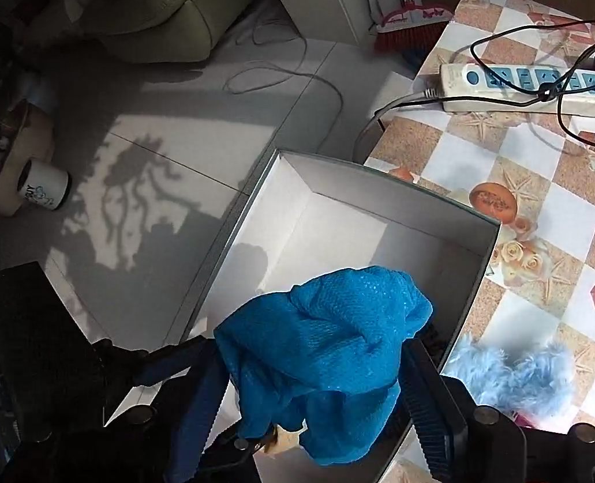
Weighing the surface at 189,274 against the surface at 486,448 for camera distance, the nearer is the surface at 486,448.
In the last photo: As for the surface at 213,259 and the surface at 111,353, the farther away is the surface at 213,259.
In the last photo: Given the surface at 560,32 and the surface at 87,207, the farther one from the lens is the surface at 87,207.
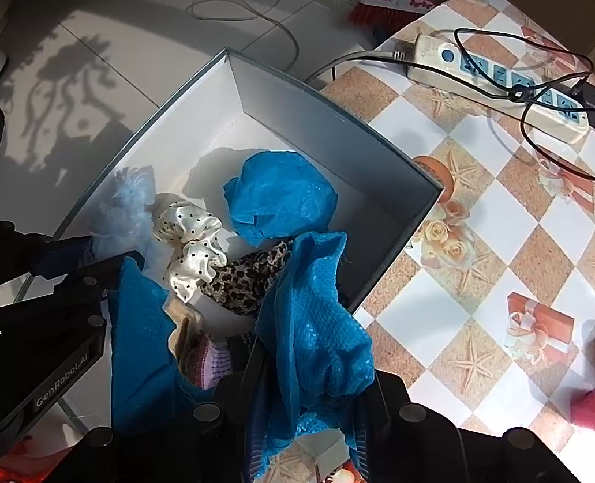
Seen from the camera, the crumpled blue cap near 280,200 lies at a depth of 24.9 cm.
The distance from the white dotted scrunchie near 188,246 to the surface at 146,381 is 20.1 cm.
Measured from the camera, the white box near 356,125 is 23.9 cm away.
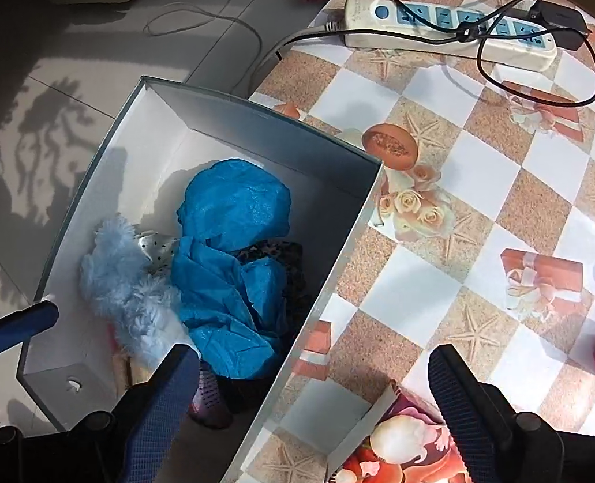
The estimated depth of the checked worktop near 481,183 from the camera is 28.5 cm.
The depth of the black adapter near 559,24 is 25.3 cm.
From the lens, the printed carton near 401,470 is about 20.2 cm away.
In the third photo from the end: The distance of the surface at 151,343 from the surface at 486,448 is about 126.9 cm.
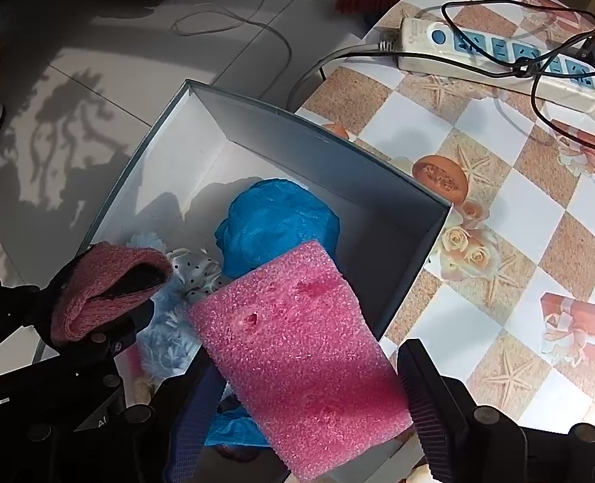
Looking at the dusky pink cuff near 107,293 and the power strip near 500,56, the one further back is the power strip.
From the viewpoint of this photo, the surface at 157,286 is 16.4 cm away.
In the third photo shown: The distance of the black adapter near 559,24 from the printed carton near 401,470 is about 45.5 cm.
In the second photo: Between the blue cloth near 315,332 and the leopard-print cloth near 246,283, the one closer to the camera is the blue cloth.
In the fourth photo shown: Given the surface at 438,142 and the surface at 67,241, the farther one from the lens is the surface at 67,241.
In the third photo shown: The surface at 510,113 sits 28.6 cm from the camera.
